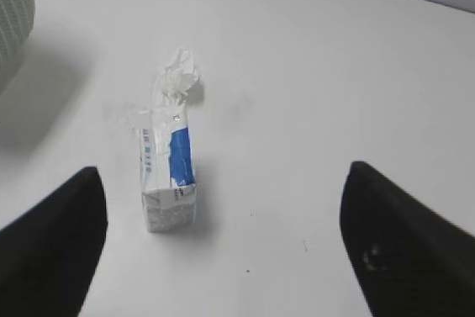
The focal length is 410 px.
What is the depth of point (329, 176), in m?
0.39
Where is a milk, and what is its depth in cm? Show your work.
Pixel: (166, 174)
Endpoints: (140, 140), (190, 142)
Size in the image = sqrt((190 - 140)^2 + (142 - 140)^2) = 50 px
Real size ≈ 3.4 cm
Depth = focal length * real size / size in the image = 410 * 3.4 / 50 = 27.9 cm
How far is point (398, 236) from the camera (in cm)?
8.9
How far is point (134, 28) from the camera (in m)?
0.45
